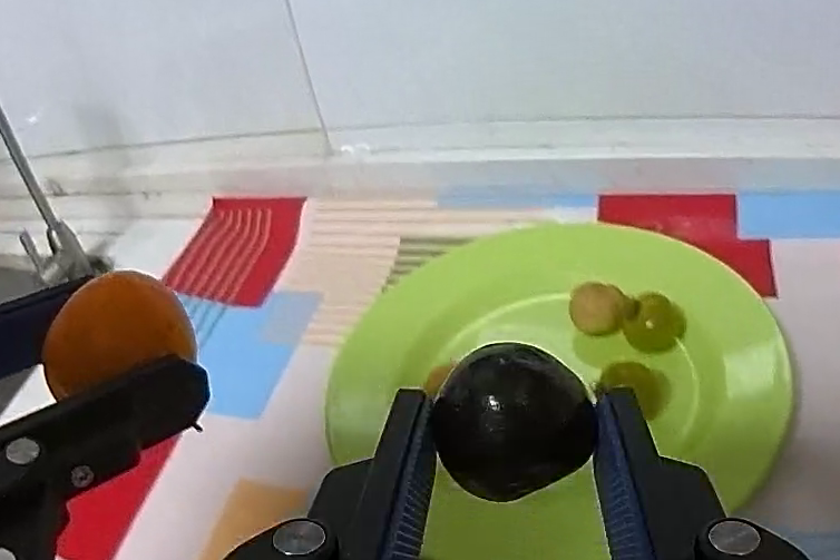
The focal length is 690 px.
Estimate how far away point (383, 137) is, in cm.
45.7
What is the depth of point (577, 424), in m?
0.115
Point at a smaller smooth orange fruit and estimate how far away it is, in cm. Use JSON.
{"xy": [116, 324], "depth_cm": 13.5}
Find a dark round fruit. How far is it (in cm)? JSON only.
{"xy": [513, 420], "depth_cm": 11.3}
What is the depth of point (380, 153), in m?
0.460
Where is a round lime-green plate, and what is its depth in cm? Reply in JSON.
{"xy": [494, 290], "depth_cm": 37.6}
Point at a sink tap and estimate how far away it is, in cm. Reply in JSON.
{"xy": [55, 258], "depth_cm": 44.8}
